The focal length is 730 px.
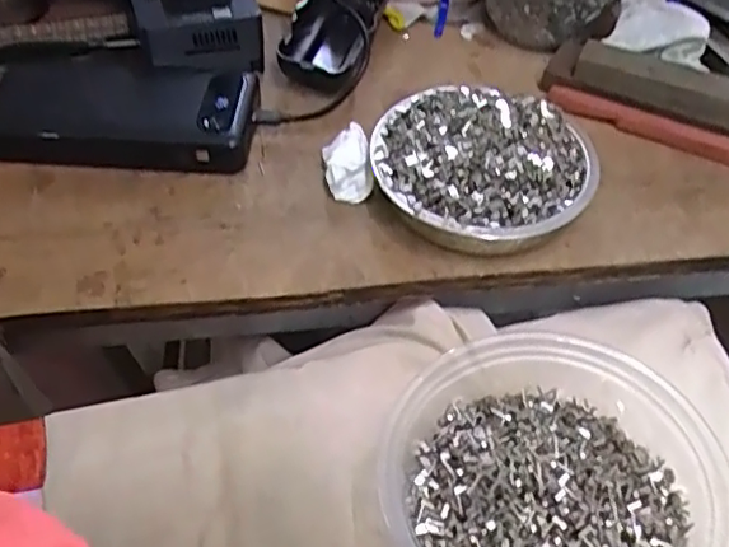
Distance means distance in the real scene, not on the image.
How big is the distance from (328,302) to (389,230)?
53 mm

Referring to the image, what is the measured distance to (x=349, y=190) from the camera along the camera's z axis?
0.404 m

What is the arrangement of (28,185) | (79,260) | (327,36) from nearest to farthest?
1. (79,260)
2. (28,185)
3. (327,36)

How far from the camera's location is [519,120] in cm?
40.9

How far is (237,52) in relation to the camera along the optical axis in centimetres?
47.3

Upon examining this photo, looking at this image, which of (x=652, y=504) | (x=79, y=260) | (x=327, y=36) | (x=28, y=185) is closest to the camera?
(x=652, y=504)

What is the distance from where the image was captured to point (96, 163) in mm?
436

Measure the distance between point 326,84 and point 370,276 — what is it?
15.3 cm

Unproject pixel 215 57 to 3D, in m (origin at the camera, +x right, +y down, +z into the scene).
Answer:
(-0.095, -0.137, 0.463)

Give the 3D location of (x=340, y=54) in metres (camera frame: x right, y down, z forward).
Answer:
(-0.016, -0.149, 0.492)

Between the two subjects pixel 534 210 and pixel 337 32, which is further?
pixel 337 32

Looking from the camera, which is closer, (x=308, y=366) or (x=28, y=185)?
(x=308, y=366)

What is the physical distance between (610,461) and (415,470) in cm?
8.3

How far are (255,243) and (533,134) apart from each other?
0.166 m

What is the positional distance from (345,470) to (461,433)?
2.28 inches

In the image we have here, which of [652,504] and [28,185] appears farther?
[28,185]

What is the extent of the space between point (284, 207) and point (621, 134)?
21.3cm

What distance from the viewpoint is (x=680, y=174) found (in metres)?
0.430

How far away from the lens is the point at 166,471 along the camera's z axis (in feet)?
1.082

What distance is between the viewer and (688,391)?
379mm

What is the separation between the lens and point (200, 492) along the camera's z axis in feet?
1.063

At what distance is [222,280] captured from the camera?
1.219 ft

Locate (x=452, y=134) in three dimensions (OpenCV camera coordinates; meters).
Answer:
(0.048, -0.076, 0.399)
